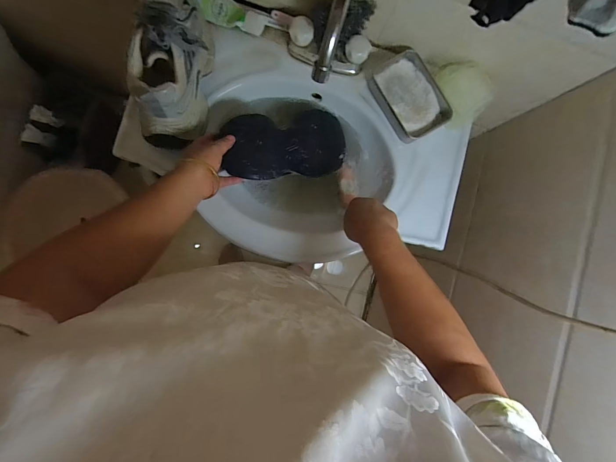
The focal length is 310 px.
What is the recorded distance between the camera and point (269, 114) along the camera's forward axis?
0.61m

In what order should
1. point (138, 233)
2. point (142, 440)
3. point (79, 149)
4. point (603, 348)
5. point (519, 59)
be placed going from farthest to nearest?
1. point (79, 149)
2. point (519, 59)
3. point (603, 348)
4. point (138, 233)
5. point (142, 440)

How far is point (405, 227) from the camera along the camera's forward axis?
570mm

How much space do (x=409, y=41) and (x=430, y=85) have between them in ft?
0.29

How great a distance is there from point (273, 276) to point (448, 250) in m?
0.59

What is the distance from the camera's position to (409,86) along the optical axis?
57.4cm

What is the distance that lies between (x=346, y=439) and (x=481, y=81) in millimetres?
610

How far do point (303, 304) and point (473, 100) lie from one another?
52.2cm

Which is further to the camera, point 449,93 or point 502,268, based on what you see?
point 502,268

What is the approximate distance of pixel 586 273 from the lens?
446 mm

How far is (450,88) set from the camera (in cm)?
55.6

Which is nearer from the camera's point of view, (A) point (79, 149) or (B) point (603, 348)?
(B) point (603, 348)

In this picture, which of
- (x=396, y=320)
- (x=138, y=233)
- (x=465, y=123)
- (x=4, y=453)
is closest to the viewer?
(x=4, y=453)

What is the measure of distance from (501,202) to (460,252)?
0.467ft

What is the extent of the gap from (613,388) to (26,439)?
55.7 centimetres

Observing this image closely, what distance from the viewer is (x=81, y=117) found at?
94.6 centimetres

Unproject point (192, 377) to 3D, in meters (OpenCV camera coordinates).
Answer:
(-0.058, 0.073, 0.157)

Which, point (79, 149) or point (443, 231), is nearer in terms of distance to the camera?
point (443, 231)

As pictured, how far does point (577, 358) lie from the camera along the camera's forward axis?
0.43 m

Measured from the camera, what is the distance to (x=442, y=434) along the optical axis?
6.69 inches

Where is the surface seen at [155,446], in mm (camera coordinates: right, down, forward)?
(-63, 89, 129)

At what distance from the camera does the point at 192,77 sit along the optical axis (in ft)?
1.54

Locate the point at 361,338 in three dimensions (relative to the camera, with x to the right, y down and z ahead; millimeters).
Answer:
(38, 77, 225)
